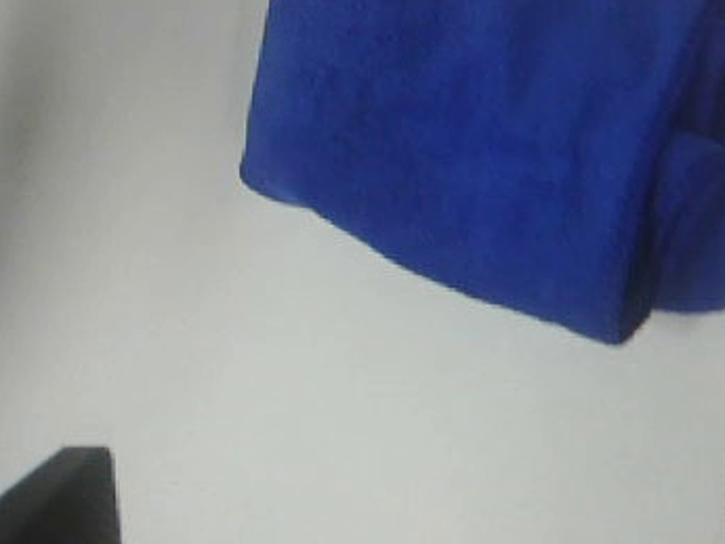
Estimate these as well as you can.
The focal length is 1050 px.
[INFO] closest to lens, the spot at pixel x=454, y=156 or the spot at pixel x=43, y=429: spot at pixel x=454, y=156
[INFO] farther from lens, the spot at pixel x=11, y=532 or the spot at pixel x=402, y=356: spot at pixel x=402, y=356
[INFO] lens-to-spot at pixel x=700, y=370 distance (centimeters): 32
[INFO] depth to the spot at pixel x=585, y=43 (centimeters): 30
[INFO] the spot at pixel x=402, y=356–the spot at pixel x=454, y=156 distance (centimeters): 9
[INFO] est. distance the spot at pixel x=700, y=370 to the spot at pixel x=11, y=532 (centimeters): 26
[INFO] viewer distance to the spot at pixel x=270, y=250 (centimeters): 39
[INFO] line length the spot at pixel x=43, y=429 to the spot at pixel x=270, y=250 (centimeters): 13
